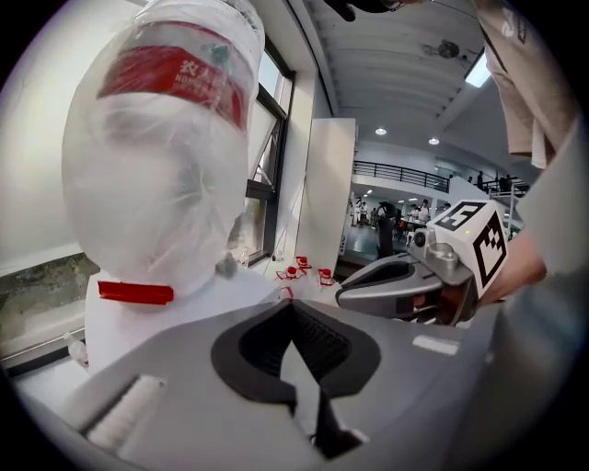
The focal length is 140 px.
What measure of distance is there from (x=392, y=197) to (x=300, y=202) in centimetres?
699.7

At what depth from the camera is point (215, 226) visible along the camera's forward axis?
15.7cm

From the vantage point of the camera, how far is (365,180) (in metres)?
6.328

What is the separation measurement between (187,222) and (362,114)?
10.051 feet

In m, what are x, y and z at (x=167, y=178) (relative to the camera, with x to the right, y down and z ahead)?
(-0.099, -0.045, 0.084)

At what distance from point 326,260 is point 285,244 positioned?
0.436 metres

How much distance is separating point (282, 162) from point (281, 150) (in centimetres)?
12.1

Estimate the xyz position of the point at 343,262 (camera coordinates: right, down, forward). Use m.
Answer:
(0.828, 0.464, 2.148)

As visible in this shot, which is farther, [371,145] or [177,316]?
[371,145]

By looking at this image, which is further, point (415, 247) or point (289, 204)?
point (289, 204)

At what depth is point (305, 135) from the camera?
1.163 metres

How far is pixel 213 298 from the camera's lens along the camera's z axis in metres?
0.169

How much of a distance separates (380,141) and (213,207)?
7716mm

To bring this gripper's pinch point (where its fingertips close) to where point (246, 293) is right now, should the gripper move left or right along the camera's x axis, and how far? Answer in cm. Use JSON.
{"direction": "left", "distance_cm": 7.9}

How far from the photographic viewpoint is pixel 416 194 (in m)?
5.467

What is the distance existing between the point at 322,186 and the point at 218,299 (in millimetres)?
1206

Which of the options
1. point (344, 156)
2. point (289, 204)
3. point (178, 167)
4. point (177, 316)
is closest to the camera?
point (178, 167)

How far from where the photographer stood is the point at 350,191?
1.163m

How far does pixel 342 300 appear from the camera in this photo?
0.127 m

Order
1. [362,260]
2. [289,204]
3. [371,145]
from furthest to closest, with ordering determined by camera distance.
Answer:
[371,145]
[362,260]
[289,204]

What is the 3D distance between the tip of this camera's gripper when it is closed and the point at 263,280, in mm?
159

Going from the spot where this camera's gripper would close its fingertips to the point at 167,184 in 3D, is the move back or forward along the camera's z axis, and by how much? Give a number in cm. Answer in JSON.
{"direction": "back", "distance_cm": 2.5}

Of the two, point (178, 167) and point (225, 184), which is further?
point (225, 184)

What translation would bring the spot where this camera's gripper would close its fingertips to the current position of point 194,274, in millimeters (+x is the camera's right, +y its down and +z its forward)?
(-131, -2, 41)

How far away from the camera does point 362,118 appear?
6.210 feet

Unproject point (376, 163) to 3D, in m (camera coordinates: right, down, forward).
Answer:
(4.075, -3.430, 5.695)

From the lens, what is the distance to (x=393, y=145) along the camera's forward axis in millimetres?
4881
